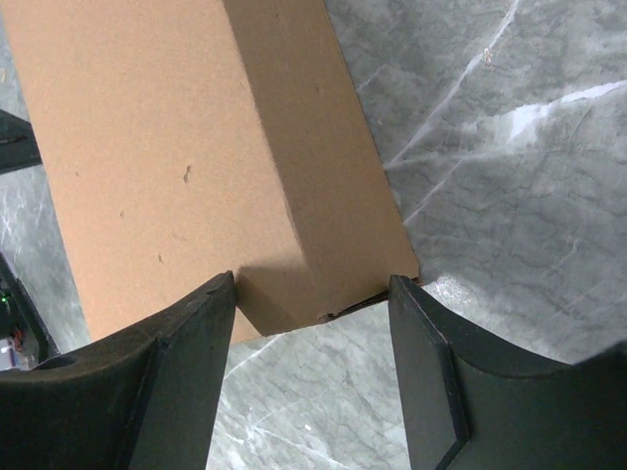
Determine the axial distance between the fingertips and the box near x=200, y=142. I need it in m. 0.039 metres
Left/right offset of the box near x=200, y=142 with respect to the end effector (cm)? left by 4.0 centimetres
